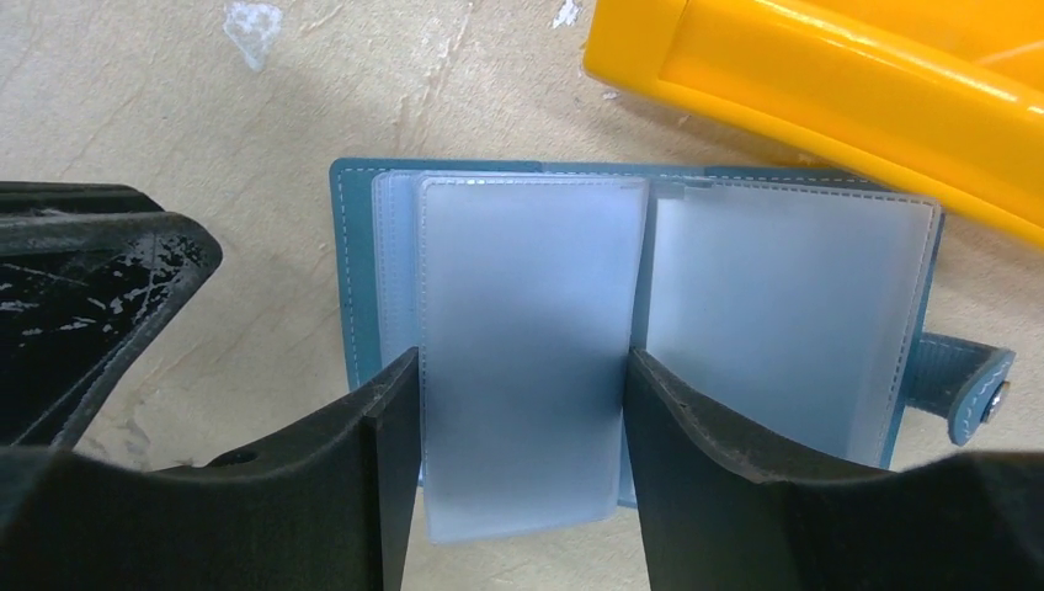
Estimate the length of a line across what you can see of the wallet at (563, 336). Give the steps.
Actual size ~ 14.9 cm
Opposite edges: (346, 354), (924, 307)
Apparent size = sqrt((924 - 346)**2 + (354 - 307)**2) = 580 px
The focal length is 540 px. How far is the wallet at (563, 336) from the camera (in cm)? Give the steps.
Distance = focal length * actual size / apparent size = 540 * 14.9 / 580 = 13.9 cm
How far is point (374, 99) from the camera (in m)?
0.144
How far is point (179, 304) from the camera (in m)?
0.101
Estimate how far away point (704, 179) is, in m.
0.134
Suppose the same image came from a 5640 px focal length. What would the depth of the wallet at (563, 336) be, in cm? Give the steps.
Distance = focal length * actual size / apparent size = 5640 * 14.9 / 580 = 144.9 cm
